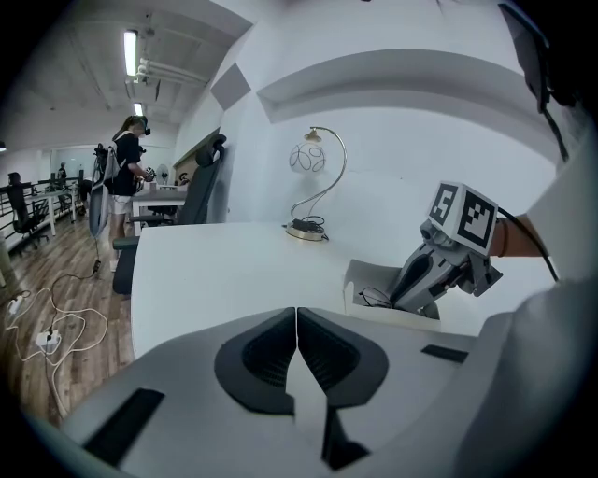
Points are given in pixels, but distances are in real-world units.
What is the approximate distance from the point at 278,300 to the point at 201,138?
2.088 meters

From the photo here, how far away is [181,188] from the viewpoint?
1521 millimetres

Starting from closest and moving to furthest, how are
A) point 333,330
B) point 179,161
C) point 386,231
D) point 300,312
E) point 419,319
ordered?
point 333,330 < point 300,312 < point 419,319 < point 386,231 < point 179,161

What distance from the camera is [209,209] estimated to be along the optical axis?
3.060 ft

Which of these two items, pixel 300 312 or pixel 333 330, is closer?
pixel 333 330

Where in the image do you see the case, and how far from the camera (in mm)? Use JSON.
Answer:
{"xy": [363, 281], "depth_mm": 232}

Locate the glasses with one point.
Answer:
(374, 300)

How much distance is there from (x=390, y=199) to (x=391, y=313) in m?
0.400

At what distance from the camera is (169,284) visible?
0.148 meters

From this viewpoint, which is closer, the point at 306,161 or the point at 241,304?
the point at 241,304

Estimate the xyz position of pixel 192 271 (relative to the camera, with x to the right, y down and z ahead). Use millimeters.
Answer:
(-167, 50, 189)

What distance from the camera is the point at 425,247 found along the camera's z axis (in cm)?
18.2

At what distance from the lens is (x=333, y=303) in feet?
0.626

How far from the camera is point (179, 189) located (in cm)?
149.4

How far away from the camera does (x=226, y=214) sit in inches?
29.53

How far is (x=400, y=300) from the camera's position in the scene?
0.168 meters

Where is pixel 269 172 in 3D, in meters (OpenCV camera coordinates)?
(-0.166, -0.395, 0.769)

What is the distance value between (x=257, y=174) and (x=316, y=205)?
0.444 m

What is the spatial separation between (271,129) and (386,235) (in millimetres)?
856
